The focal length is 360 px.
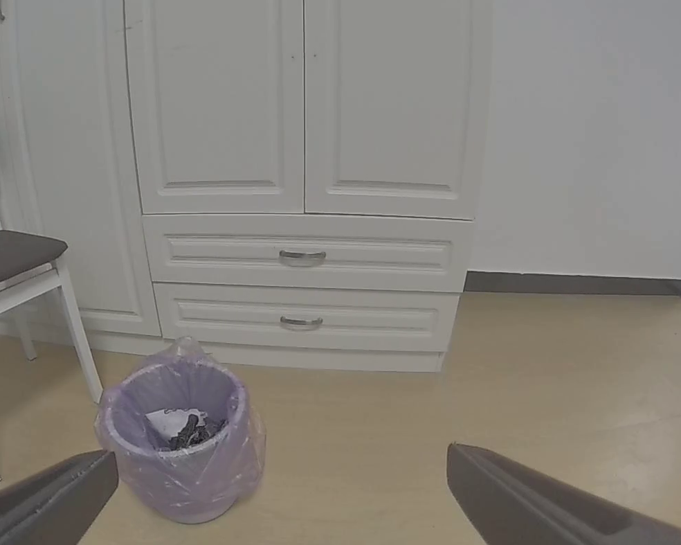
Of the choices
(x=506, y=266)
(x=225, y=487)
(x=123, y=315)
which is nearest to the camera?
(x=225, y=487)

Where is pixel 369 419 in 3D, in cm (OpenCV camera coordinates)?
(7.7, 35.2, 83.8)

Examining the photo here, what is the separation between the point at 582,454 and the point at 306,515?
66.4 centimetres

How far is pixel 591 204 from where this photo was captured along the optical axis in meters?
1.37

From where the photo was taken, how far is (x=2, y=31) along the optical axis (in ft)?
1.81

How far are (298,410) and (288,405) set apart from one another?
0.03 m

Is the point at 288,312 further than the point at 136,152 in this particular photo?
Yes

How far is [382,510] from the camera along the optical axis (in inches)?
24.20

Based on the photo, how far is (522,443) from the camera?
0.78 meters

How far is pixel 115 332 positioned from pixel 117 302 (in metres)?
0.11

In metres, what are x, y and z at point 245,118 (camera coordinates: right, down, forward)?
(-0.196, -0.333, 0.718)

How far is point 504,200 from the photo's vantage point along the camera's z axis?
136.2 centimetres

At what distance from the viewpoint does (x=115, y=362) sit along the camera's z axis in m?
0.92

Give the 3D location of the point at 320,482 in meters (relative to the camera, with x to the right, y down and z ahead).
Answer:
(-0.029, 0.423, 0.665)

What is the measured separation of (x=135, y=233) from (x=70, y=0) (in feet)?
1.99

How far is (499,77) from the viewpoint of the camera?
46.13 inches

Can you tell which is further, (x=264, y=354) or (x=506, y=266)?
(x=506, y=266)

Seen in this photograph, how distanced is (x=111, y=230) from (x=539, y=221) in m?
1.52

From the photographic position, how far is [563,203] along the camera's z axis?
1.37 m

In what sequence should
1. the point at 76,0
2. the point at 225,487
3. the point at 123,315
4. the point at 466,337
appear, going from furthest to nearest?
the point at 466,337 → the point at 123,315 → the point at 76,0 → the point at 225,487

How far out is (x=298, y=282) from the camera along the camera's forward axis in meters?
0.87

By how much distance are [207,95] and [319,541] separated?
91.0cm
